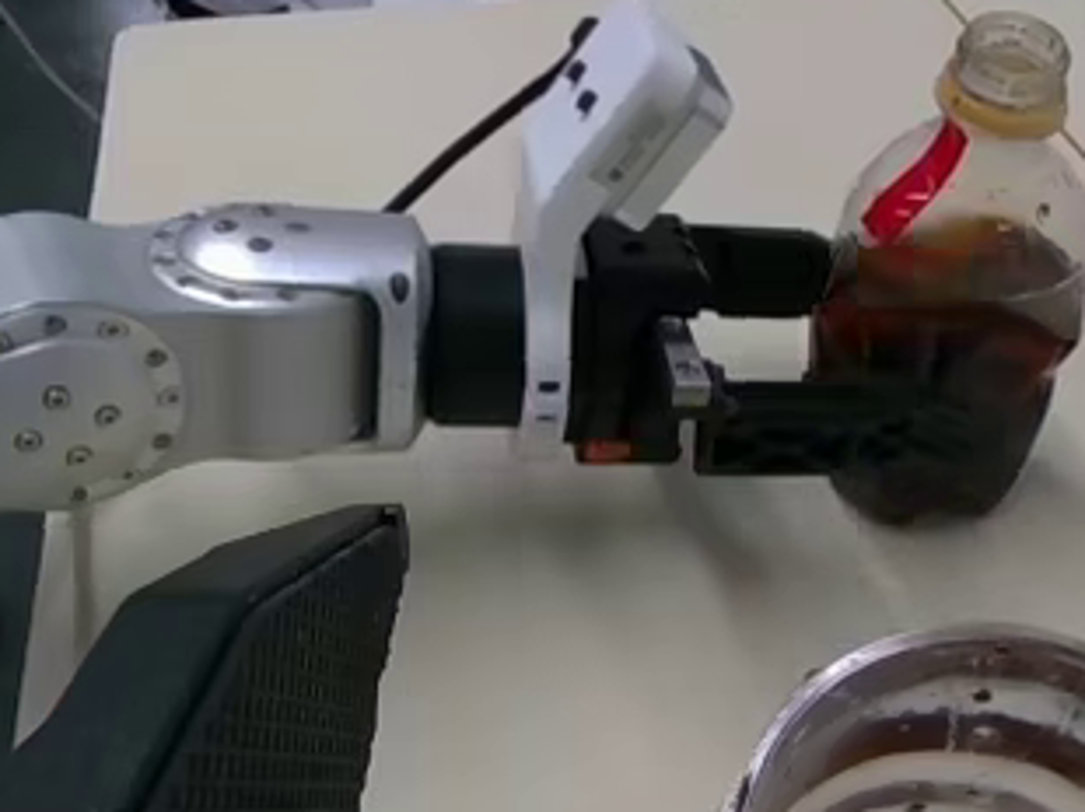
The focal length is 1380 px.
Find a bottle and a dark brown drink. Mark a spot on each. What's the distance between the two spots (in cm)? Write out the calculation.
Bottle: pixel (967, 225), depth: about 34.8 cm
Dark brown drink: pixel (960, 313), depth: about 35.8 cm
Difference across the image: about 2.1 cm
Depth difference = 35.8 - 34.8 = 1.0 cm
Distance = sqrt(difference across the image^2 + depth difference^2) = sqrt(2.1^2 + 1.0^2) = 2.3 cm
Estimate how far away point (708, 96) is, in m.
0.315
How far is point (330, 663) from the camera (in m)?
0.086
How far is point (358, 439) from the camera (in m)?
0.346
